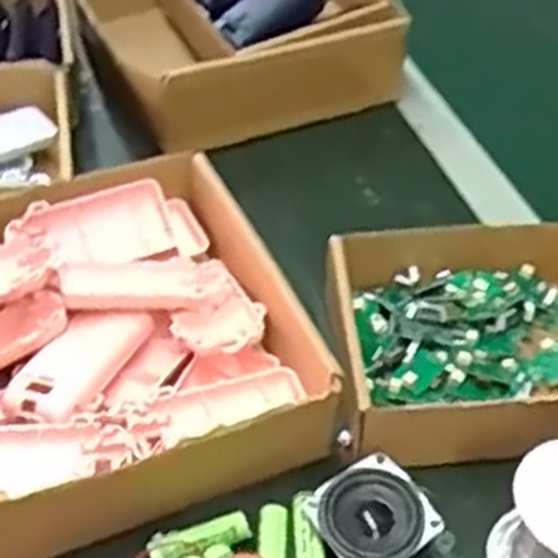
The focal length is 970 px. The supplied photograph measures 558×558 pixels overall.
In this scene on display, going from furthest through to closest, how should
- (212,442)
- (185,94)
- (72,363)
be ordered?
(185,94)
(72,363)
(212,442)

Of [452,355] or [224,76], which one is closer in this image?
[452,355]

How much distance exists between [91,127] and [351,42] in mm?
201

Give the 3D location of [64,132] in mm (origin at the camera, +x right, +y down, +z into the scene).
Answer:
(-141, -97, 649)

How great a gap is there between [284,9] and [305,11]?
0.017 metres

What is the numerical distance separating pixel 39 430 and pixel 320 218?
250mm

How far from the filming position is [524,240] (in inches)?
23.54

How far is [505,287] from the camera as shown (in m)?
0.582

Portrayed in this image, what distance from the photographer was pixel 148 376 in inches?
21.78

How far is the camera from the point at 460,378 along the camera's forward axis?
53.8 cm

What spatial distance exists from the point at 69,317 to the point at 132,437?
0.087 m

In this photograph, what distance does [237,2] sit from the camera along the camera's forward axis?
29.35 inches

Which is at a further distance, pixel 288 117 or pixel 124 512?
pixel 288 117

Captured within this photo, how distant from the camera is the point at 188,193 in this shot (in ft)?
1.991

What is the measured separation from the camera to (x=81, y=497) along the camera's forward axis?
0.448 meters

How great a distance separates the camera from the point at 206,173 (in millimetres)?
593

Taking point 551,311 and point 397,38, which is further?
point 397,38

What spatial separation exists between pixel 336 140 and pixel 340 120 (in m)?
0.026

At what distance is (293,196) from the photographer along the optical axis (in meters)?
0.669

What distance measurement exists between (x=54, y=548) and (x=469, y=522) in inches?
8.12

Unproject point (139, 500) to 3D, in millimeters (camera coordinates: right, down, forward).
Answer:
(-66, 106, 471)

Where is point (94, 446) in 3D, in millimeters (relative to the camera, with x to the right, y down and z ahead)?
(-91, 83, 491)

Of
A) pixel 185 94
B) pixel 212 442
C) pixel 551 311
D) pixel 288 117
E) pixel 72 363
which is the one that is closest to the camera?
pixel 212 442
